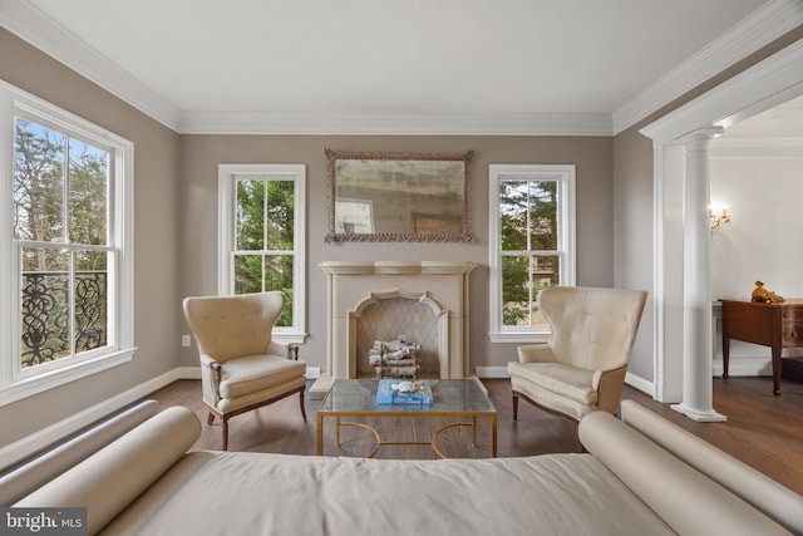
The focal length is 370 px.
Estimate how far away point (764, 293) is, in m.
3.668
